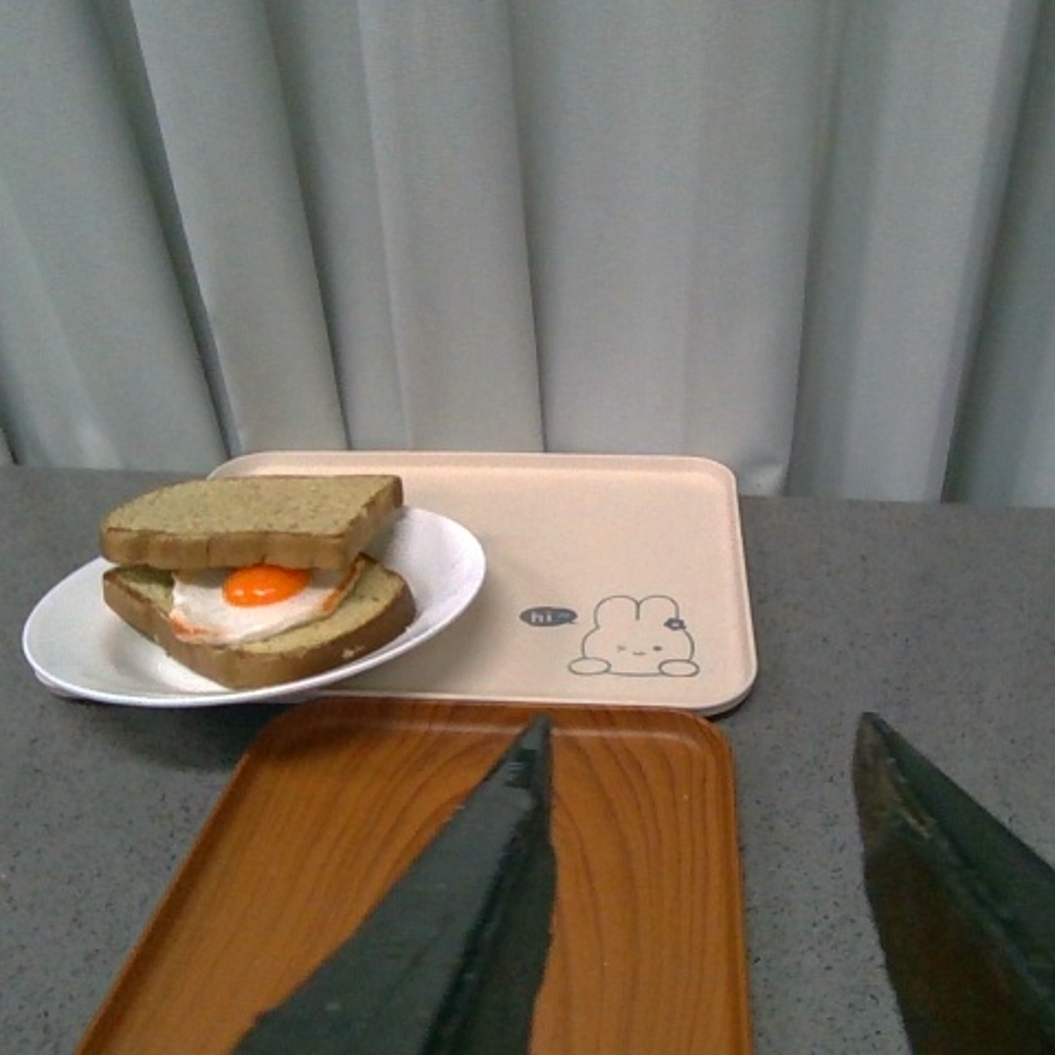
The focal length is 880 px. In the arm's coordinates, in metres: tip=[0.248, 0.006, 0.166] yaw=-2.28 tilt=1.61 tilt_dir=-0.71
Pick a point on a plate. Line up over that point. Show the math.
Plate: pixel (82, 653)
Where the gripper would land: below the image
Offset right in the image ≈ -0.289 m
Offset up in the image ≈ 0.289 m
Image right, in the arm's axes = (cos(yaw), sin(yaw)) = (cos(-2.28), sin(-2.28)) = (-0.651, -0.759)
Image up, in the arm's axes = (-sin(yaw), cos(yaw)) = (0.759, -0.651)
Move = offset right × image right + offset up × image up = -0.289 × (-0.651, -0.759) + 0.289 × (0.759, -0.651) = (0.407, 0.031) m
Target = tip + move = (0.248, 0.006) + (0.407, 0.031) = (0.655, 0.037) m
Distance to move = √(0.407² + 0.031²) = 0.408 m
Lined up already (within 0.02 m)? 0.408 ≥ 0.02, so no
